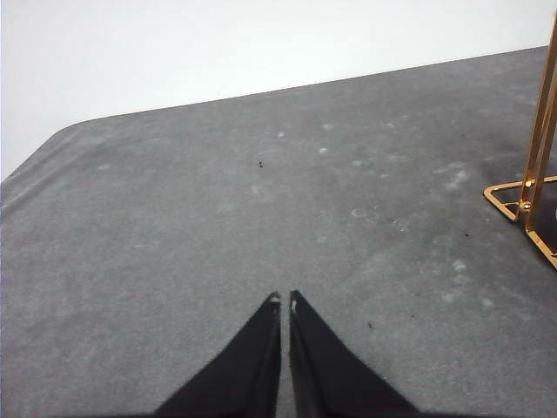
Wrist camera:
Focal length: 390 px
Q1. the depth at the point at column 340, row 268?
A. 30.2 cm
B. 7.4 cm
C. 14.9 cm
A1. A. 30.2 cm

Q2. Looking at this photo, is the point at column 220, row 366 or the point at column 271, row 159 farther from where the picture was taken?
A. the point at column 220, row 366
B. the point at column 271, row 159
A2. B. the point at column 271, row 159

Q3. Can you see whether the point at column 479, row 45 or the point at column 447, row 363 is farther from the camera?
A. the point at column 479, row 45
B. the point at column 447, row 363
A3. A. the point at column 479, row 45

Q4. i need the depth for the point at column 36, row 25
A. 62.3 cm
B. 33.5 cm
C. 115.8 cm
A4. A. 62.3 cm

Q5. what depth is the point at column 29, row 111 at
A. 122.8 cm
B. 219.2 cm
C. 68.8 cm
D. 38.6 cm
A5. C. 68.8 cm

Q6. The point at column 220, row 366 is how far from the point at column 447, row 363?
A. 37.2 cm
B. 13.3 cm
C. 26.4 cm
D. 18.8 cm
A6. D. 18.8 cm

